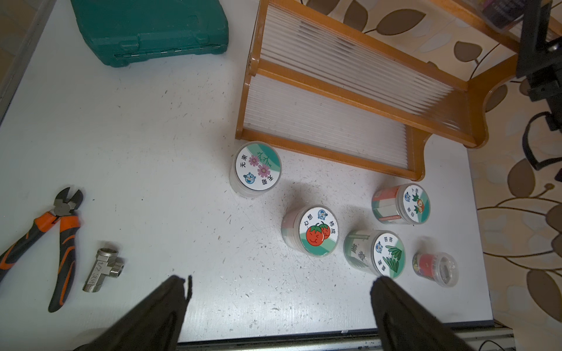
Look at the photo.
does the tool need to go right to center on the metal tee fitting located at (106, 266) No
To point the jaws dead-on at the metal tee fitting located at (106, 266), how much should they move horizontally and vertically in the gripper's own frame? Shift 25.6 centimetres left and 15.4 centimetres down.
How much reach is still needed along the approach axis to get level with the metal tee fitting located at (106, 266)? Close to 13.8 centimetres.
